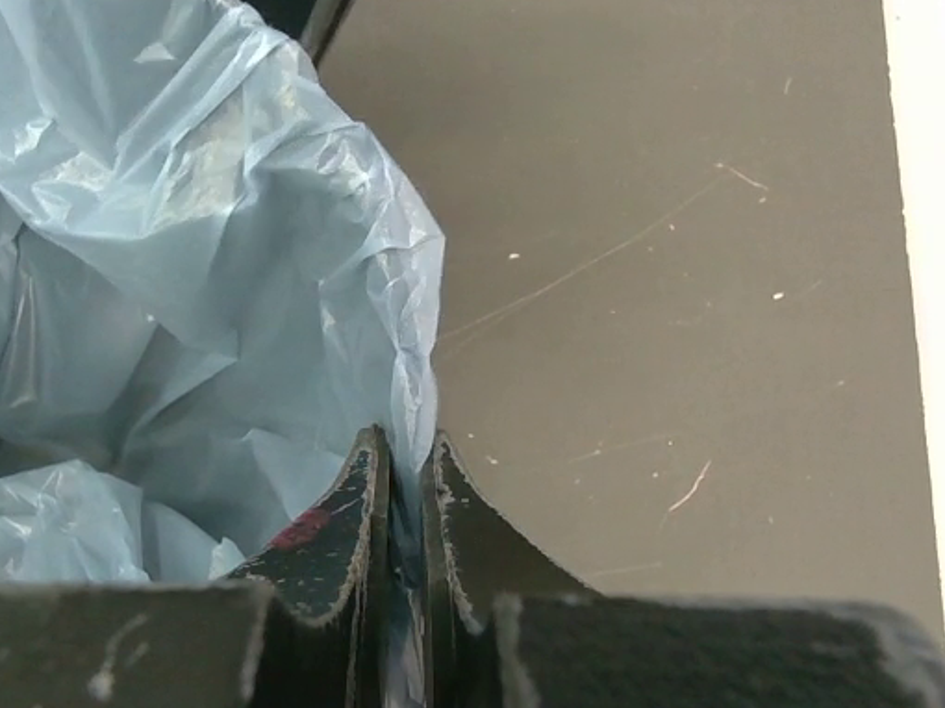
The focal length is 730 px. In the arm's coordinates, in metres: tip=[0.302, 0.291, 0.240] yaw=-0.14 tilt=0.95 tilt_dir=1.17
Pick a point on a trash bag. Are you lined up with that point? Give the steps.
Trash bag: at (56, 221)
Going straight down, the gripper lands at: (258, 401)
Error right in the image ≈ -0.073 m
Error up in the image ≈ 0.051 m
Image right, in the arm's axes = (cos(yaw), sin(yaw)) = (cos(-0.14), sin(-0.14)) = (0.990, -0.140)
Image up, in the arm's axes = (-sin(yaw), cos(yaw)) = (0.140, 0.990)
Move = error right × image right + error up × image up = -0.073 × (0.990, -0.140) + 0.051 × (0.140, 0.990) = (-0.065, 0.061) m
Goal = tip + move = (0.302, 0.291) + (-0.065, 0.061) = (0.237, 0.352) m
Distance to move = √((-0.065)² + 0.061²) = 0.089 m
Lined up (within 0.02 m)? 0.089 ≥ 0.02, so no
